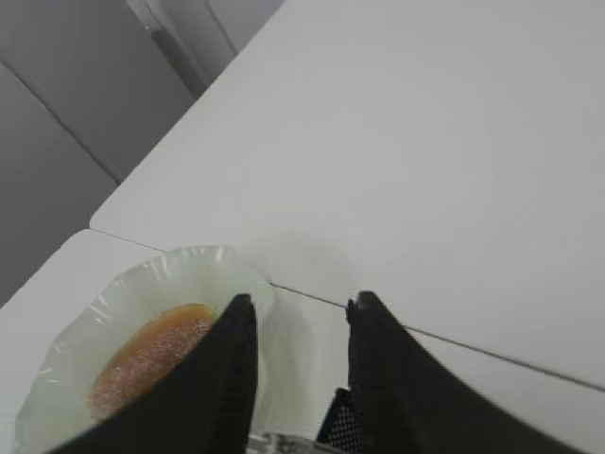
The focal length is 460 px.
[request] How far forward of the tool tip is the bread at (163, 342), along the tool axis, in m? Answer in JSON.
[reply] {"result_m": 0.171}
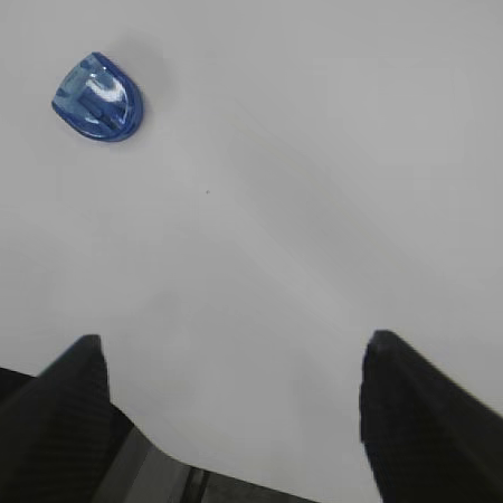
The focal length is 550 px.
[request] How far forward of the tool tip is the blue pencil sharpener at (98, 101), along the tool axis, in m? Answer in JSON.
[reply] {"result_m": 0.171}
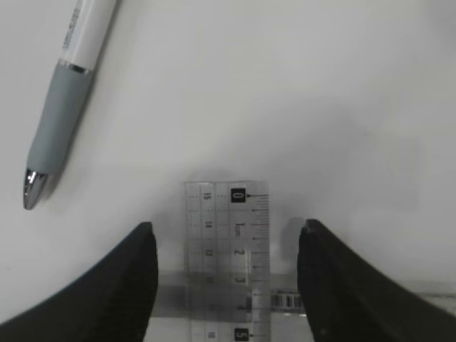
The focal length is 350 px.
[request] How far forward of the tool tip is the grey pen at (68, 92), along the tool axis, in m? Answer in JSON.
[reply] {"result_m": 0.021}
